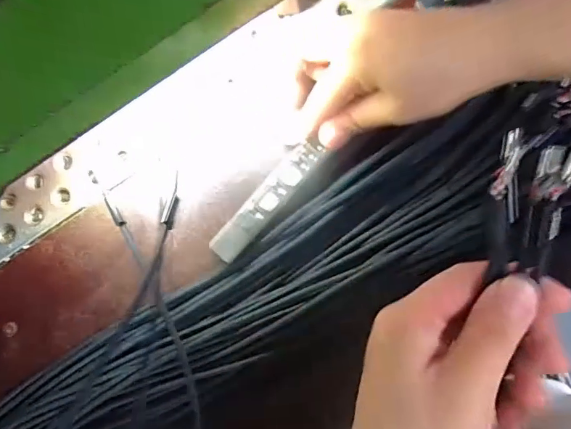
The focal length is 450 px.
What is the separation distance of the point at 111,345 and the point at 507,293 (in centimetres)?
23.2

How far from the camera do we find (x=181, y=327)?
28.2 cm

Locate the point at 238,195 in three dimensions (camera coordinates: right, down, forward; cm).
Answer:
(-3.3, -1.3, 31.3)

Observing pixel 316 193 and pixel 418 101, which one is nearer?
pixel 418 101

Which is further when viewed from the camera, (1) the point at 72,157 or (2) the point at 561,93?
(1) the point at 72,157

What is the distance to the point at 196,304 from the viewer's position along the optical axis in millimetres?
288

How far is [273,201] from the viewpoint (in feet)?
0.96

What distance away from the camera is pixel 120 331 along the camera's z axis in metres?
0.29

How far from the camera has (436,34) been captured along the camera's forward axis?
0.23 m

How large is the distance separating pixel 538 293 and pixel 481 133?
0.453 ft

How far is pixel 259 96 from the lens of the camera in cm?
32.8

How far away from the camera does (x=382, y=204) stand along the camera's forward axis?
11.94 inches

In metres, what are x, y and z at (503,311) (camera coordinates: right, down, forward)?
(0.088, 0.039, 0.186)

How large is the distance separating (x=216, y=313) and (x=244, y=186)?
88mm

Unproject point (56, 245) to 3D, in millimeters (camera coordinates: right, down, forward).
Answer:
(-165, 22, 315)

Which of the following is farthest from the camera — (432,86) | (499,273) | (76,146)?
(76,146)

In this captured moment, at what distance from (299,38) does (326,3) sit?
0.03 meters

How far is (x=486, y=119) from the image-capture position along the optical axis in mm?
296

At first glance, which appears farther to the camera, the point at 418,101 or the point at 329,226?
the point at 329,226

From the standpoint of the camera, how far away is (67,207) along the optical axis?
0.32 meters

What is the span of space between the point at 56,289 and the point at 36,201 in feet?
0.21

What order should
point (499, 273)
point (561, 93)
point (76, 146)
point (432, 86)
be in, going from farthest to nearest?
point (76, 146)
point (561, 93)
point (432, 86)
point (499, 273)

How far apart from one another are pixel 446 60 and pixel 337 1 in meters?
0.12
